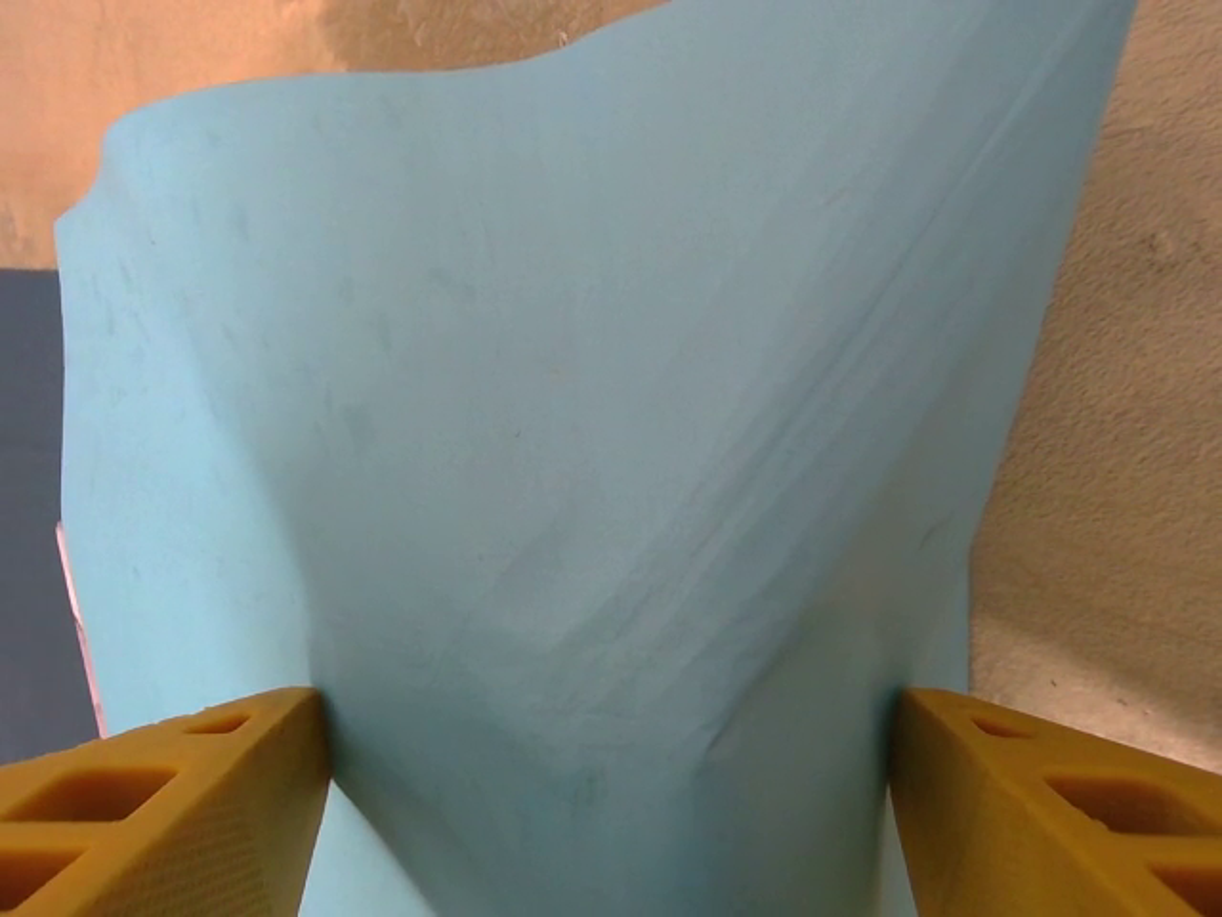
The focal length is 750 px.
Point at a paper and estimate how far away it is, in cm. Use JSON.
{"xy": [545, 405], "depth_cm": 8.7}
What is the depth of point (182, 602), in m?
0.119
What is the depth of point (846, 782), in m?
0.089
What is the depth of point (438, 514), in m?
0.089
